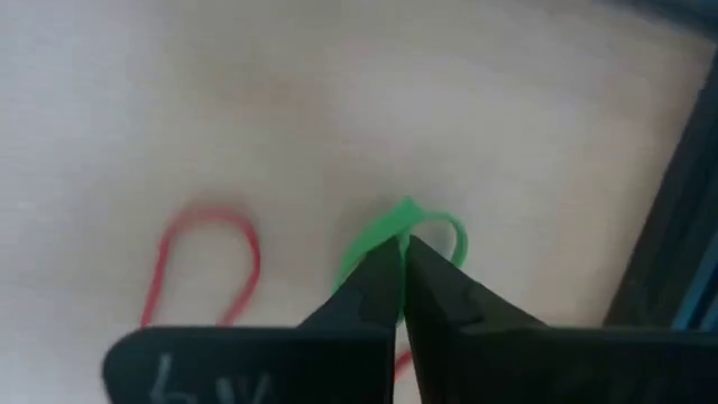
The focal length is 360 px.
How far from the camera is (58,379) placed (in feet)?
0.318

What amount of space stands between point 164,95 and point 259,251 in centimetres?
4.5

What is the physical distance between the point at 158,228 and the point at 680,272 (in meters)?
0.167

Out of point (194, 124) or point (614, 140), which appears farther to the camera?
point (614, 140)

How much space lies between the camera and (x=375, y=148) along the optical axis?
3.85 inches

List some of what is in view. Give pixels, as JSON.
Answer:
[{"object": "green rubber band", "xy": [424, 229]}, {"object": "red rubber band", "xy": [202, 264]}]

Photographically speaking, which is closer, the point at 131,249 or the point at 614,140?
the point at 131,249

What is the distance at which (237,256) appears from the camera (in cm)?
9.8

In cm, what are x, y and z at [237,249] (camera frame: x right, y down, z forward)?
(-3.2, 1.3, 9.7)

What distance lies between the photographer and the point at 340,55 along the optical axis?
0.089 metres

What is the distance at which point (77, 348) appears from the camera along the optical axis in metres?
0.096

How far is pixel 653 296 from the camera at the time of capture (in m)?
0.130

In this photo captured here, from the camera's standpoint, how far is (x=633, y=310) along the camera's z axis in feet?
0.439

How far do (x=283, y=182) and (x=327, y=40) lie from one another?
0.120ft

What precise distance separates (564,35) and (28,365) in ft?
0.553

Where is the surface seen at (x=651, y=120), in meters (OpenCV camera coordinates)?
(0.094, -0.026, 0.115)

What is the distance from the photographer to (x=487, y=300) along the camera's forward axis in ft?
0.226
